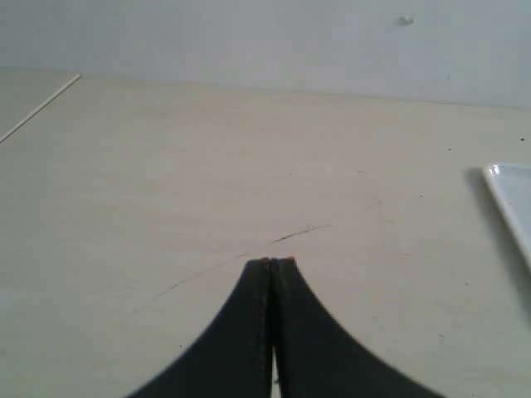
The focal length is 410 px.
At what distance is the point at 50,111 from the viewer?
0.574 m

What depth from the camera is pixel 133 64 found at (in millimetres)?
667

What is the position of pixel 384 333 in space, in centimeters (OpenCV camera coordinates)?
(9.1, 11.4, 30.8)

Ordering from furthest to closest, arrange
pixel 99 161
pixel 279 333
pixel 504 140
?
pixel 504 140
pixel 99 161
pixel 279 333

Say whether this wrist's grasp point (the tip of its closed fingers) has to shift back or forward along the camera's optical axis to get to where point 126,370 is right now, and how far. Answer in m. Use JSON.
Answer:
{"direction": "forward", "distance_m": 0.155}

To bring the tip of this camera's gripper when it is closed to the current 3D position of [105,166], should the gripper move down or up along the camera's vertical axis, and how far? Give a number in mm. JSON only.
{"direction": "up", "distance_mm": 48}

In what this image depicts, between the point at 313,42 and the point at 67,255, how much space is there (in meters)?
0.459

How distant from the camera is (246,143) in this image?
53.0 cm

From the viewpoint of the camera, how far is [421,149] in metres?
0.542

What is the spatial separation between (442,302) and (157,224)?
10.26 inches

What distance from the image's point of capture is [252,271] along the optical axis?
0.107 meters

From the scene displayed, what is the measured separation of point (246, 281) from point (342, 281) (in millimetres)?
264

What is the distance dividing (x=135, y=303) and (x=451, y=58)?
1.870 feet

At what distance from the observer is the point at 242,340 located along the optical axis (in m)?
0.076

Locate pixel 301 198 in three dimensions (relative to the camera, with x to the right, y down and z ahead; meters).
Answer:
(0.041, 0.020, 0.439)

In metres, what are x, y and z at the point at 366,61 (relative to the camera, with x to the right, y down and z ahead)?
(0.160, -0.185, 0.640)

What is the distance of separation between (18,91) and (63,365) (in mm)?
490

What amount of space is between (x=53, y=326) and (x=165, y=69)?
46.8 cm

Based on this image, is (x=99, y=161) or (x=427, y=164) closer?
(x=99, y=161)

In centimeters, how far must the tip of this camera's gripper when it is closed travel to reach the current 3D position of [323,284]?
23.6

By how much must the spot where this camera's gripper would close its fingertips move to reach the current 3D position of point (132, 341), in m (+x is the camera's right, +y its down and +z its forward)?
(-0.095, 0.082, 0.172)

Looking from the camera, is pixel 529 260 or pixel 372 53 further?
pixel 372 53

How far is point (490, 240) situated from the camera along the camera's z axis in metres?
0.399

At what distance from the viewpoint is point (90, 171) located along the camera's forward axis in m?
0.459

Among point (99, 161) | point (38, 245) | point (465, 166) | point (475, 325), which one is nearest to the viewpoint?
point (475, 325)

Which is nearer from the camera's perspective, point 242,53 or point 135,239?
point 135,239

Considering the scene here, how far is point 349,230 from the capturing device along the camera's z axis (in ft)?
1.313
